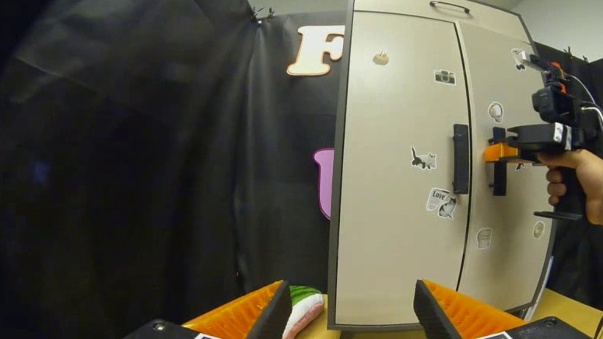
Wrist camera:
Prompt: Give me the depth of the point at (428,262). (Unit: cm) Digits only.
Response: 40.4

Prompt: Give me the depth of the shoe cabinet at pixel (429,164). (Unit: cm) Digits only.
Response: 41.2

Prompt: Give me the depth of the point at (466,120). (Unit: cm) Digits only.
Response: 40.2

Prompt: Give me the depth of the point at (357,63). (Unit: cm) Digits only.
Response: 44.9

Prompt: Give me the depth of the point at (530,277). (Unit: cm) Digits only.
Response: 34.8

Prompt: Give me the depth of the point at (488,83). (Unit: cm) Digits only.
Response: 39.7

